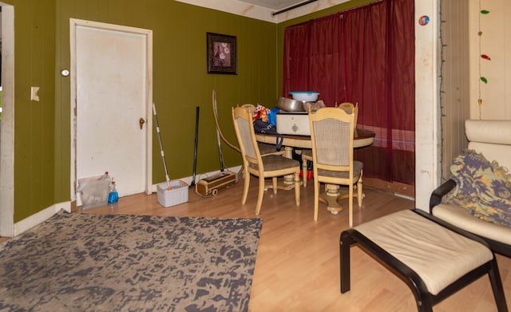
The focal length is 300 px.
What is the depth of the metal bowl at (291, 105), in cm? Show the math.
Edge pixels: (277, 103), (303, 107)
Real size: about 30.5 cm
Size in pixels = sqrt((303 - 277)^2 + (107 - 103)^2) = 26 px
Depth = focal length * real size / size in pixels = 300 * 30.5 / 26 = 351.9 cm
